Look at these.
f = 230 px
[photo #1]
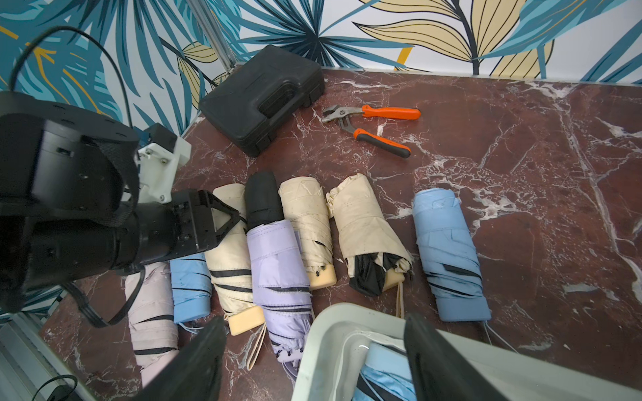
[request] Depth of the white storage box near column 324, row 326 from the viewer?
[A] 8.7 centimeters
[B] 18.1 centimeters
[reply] [B]
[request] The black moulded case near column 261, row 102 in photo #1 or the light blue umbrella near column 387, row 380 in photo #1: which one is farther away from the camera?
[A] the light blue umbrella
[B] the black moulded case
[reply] [B]
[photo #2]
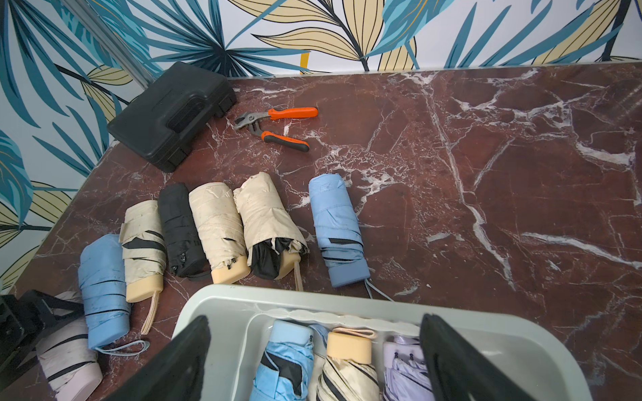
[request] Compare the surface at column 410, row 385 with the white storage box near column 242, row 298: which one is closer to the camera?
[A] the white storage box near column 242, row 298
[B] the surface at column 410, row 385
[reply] [A]
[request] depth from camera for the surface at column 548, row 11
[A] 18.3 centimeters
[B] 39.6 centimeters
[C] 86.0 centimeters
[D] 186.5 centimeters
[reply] [B]
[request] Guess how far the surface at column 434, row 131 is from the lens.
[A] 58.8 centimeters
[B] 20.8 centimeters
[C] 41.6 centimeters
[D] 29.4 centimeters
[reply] [C]
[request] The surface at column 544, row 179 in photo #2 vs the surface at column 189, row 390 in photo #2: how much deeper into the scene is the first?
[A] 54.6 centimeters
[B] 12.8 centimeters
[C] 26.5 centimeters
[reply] [C]
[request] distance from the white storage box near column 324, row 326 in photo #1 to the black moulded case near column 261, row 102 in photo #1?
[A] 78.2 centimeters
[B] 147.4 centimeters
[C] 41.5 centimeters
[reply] [C]
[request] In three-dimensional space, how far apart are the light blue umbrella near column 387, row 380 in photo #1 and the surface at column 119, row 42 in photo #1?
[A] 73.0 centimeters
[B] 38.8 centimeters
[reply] [A]
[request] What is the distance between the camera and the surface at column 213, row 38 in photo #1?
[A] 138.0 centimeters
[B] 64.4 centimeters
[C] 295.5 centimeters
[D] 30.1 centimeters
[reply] [B]
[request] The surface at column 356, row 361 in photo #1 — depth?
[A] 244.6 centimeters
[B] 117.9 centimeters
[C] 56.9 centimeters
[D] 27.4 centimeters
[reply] [D]
